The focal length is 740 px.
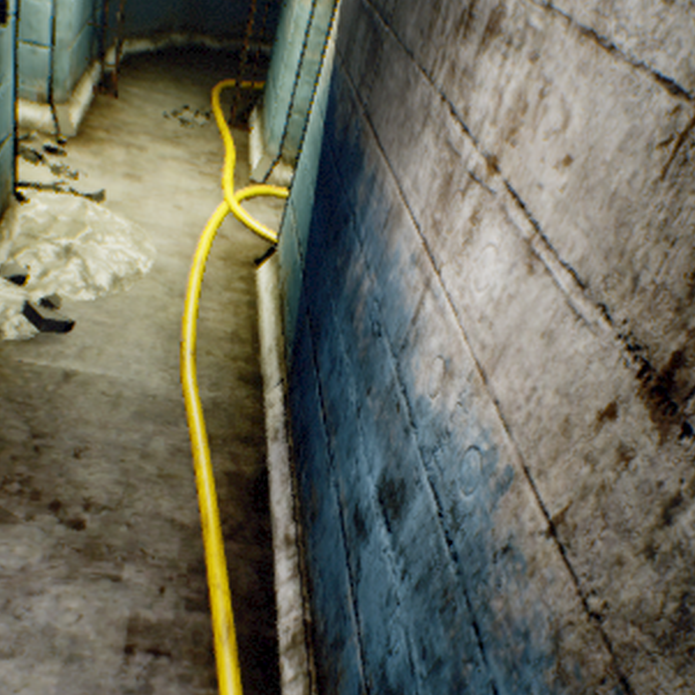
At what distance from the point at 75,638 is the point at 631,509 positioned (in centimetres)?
218

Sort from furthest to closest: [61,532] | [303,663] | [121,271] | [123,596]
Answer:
[121,271] → [61,532] → [123,596] → [303,663]

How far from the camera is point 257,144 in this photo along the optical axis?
735 cm

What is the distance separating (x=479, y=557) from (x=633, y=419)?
1.75ft

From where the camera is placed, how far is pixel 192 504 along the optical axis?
3276 mm

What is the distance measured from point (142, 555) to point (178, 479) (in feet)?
1.65

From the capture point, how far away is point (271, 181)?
271 inches

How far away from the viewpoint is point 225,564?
2966mm

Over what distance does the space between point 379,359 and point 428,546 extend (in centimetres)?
82

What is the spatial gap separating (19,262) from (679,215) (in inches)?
163

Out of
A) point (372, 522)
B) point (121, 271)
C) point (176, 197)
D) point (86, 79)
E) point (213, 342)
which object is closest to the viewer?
point (372, 522)

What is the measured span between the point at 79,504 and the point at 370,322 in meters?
1.51

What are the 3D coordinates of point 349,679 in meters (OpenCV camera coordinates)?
(0.00, 1.03, 2.15)

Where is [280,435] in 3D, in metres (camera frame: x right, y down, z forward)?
(-0.34, 0.46, 3.71)

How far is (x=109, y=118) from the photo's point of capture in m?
7.09

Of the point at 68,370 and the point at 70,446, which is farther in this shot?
the point at 68,370

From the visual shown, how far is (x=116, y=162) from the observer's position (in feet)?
20.6

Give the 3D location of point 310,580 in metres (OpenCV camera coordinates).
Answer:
(-0.15, 0.93, 2.81)

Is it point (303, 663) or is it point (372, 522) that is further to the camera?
point (303, 663)

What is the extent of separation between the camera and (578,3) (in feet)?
5.12

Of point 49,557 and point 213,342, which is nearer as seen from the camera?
point 49,557

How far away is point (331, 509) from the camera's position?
271 centimetres

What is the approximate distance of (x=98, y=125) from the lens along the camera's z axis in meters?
6.86
